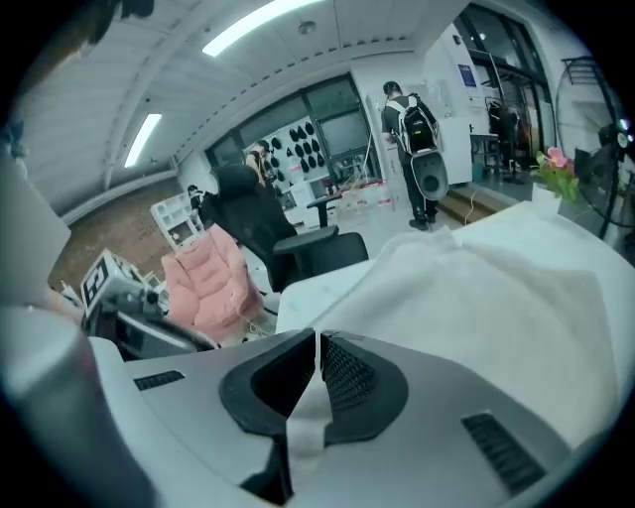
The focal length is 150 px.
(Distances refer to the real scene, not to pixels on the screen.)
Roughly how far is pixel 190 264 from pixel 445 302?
1538 mm

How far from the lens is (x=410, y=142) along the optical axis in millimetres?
1123

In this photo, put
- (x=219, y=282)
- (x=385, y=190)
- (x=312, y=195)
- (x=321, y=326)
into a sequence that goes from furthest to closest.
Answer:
(x=312, y=195) → (x=385, y=190) → (x=219, y=282) → (x=321, y=326)

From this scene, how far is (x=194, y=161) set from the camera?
2.56 m

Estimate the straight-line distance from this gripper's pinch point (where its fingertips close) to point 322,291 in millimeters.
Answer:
110

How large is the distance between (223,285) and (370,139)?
3.08 m

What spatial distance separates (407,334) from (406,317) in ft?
0.06

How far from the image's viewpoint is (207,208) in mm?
540

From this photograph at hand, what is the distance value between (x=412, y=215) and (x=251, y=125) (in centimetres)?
350.2

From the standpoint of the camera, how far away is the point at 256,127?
7.837ft

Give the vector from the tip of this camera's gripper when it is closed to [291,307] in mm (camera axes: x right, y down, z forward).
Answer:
(-32, 19, 101)

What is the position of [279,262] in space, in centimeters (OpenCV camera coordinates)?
(-21.1, 2.8, 79.5)

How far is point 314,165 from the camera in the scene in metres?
2.70

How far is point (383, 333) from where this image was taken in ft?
0.45

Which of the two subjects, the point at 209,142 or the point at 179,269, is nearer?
the point at 179,269

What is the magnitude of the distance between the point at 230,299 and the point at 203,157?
3.80m

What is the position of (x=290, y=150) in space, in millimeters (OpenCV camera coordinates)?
(-563, -2140, 2602)

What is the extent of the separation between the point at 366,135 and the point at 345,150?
0.47 meters

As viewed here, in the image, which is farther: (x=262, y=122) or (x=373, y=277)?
(x=262, y=122)

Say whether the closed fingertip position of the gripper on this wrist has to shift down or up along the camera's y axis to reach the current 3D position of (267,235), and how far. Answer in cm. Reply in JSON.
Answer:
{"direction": "up", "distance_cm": 17.1}

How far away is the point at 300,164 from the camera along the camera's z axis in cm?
237.6

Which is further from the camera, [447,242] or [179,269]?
[179,269]

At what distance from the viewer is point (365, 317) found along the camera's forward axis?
157mm

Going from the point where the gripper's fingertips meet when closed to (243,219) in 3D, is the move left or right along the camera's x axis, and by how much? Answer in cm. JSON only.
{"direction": "left", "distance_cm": 36.4}

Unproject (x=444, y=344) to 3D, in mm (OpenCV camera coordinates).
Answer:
(120, 83, 105)

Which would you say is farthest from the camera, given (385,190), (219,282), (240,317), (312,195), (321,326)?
(312,195)

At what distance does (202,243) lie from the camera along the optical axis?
1.12 m
